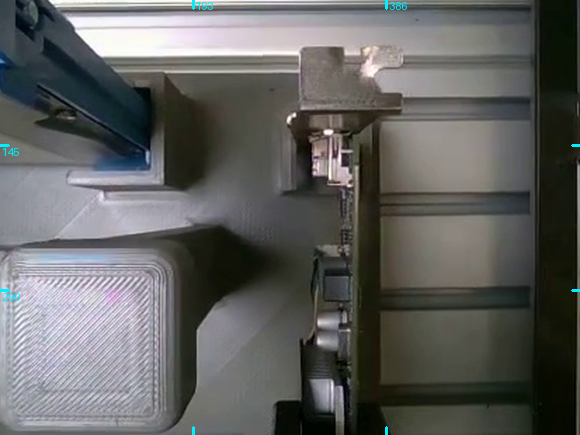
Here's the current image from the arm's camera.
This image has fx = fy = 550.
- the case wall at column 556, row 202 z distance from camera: 211 mm
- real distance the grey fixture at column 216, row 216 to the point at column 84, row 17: 101 mm
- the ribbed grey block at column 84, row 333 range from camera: 80 mm
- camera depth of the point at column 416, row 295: 229 mm
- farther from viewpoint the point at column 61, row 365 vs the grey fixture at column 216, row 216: the grey fixture at column 216, row 216
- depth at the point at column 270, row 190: 222 mm
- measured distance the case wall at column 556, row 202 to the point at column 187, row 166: 142 mm
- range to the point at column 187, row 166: 211 mm
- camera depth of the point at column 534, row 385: 215 mm
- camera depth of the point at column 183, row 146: 205 mm
